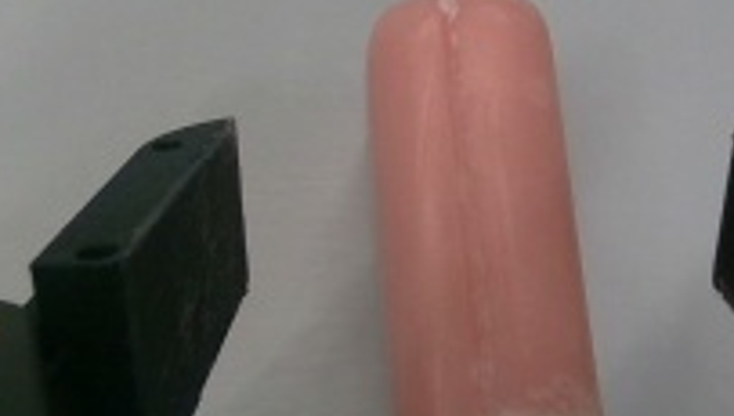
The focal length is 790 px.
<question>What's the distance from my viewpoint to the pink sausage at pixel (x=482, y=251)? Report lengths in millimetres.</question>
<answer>109 millimetres from the camera.</answer>
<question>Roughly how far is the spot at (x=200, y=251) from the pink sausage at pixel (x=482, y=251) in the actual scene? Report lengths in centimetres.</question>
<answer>That's roughly 3.8 centimetres.</answer>
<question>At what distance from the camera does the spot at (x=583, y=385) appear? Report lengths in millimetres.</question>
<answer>About 106 millimetres from the camera.</answer>
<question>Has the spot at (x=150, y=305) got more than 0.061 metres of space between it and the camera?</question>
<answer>yes</answer>
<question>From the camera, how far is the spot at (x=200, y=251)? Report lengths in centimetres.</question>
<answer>It's roughly 9.6 centimetres from the lens.</answer>
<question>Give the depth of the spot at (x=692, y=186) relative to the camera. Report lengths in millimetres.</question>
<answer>It's 163 millimetres away.</answer>
